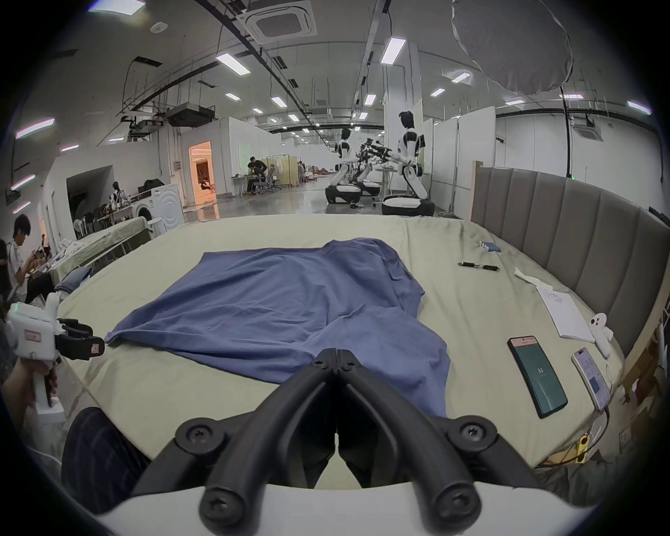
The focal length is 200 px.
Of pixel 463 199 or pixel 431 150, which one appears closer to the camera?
pixel 463 199

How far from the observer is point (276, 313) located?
34.4cm

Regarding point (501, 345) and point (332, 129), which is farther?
point (332, 129)

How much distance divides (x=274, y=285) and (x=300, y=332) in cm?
16.3

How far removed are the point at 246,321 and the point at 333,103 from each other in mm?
9414

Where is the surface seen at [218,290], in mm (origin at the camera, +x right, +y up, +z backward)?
(-268, -51, -406)

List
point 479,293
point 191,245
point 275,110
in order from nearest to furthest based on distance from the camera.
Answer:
1. point 479,293
2. point 191,245
3. point 275,110

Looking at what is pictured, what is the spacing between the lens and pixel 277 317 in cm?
33.5

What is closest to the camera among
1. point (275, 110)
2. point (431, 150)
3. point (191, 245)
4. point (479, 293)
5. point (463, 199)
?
point (479, 293)

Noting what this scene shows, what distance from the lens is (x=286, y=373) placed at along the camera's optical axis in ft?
0.78

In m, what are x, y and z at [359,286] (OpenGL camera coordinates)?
(0.052, -0.038, -0.417)

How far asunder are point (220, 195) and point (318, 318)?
26.070 feet

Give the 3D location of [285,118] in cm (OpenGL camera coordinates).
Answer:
(-201.4, 616.6, -650.5)

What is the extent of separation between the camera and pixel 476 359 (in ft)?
0.78

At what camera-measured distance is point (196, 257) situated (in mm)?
593

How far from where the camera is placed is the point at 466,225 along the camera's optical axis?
0.90 m

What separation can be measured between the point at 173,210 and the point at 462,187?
4.44m

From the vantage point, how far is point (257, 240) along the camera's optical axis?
71.0 cm

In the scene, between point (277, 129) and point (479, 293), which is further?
point (277, 129)

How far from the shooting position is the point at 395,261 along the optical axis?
48.2 centimetres

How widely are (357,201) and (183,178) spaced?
6.99 m

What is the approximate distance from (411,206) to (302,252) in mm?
2197

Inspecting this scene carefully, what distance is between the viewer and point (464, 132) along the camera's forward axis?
2183mm
